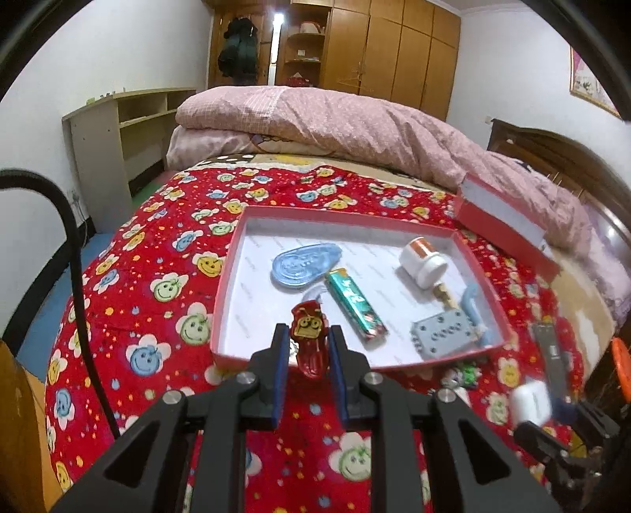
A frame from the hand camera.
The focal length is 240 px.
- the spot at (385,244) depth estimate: 28.8 centimeters
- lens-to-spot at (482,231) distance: 36.4 centimeters
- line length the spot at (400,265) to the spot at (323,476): 22.9 centimeters
